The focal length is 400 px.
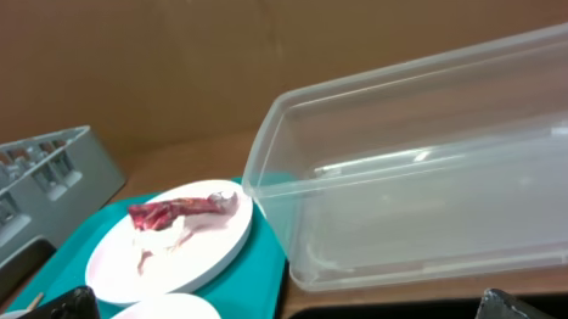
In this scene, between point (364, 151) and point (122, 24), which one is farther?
point (122, 24)

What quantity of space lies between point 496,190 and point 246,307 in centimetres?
21.2

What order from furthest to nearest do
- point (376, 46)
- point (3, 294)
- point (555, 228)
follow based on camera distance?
1. point (376, 46)
2. point (3, 294)
3. point (555, 228)

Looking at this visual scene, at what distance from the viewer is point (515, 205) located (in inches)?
10.32

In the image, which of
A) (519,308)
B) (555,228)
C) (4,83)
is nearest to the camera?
(519,308)

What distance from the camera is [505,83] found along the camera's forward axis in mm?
392

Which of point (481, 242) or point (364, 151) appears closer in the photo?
point (481, 242)

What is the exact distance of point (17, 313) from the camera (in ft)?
1.108

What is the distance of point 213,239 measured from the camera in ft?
1.348

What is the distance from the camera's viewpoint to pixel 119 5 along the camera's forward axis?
59.4 cm

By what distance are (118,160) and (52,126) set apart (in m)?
0.145

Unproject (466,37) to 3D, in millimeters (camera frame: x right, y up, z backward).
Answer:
(248, 166, -534)

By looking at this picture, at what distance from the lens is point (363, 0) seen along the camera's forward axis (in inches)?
20.93

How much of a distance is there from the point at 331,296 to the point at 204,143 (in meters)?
0.425

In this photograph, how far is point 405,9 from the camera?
52.8 centimetres

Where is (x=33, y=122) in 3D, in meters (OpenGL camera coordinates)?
(-0.480, 0.071, -0.755)

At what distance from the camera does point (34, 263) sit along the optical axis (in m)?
0.491

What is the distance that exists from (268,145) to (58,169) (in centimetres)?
35.2

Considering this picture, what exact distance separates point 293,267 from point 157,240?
17.2 cm

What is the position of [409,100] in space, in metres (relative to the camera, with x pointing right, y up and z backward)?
(0.132, 0.062, -0.415)

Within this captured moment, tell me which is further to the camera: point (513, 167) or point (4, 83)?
point (4, 83)

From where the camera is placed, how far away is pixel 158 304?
29.4 cm

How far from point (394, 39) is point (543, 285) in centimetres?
38.4
